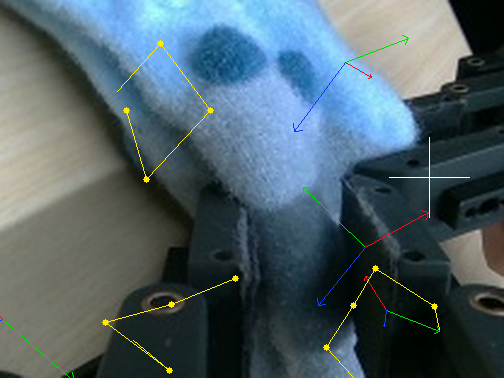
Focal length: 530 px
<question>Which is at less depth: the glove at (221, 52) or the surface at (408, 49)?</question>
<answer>glove at (221, 52)</answer>
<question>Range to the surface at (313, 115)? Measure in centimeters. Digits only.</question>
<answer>10.5</answer>
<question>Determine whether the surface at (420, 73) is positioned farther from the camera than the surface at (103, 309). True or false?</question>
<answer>True</answer>
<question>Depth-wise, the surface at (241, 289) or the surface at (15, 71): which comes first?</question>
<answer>surface at (241, 289)</answer>
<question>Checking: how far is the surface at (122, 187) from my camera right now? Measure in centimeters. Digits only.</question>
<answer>11.3</answer>
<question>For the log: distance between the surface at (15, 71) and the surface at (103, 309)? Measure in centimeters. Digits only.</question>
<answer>4.9</answer>
